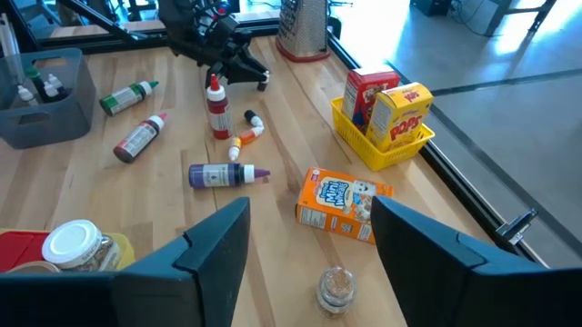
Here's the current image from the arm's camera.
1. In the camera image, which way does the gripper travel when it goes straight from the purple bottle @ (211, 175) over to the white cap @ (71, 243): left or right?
Left.
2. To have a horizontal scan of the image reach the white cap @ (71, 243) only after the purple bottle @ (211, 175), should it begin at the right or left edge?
Right.
